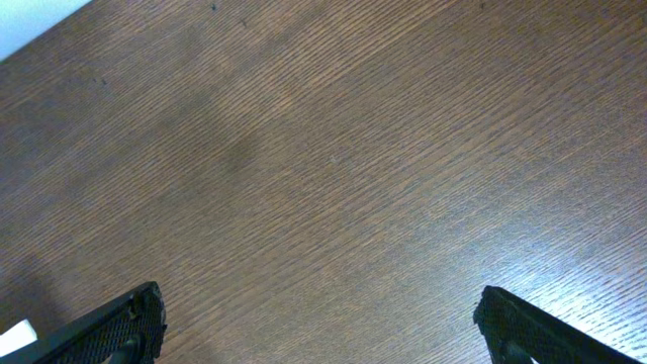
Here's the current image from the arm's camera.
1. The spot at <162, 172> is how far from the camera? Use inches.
Maybe 9.1 inches.
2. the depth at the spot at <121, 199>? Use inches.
It's 9.2 inches away.
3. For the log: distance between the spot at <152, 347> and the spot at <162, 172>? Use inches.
Around 6.5 inches.
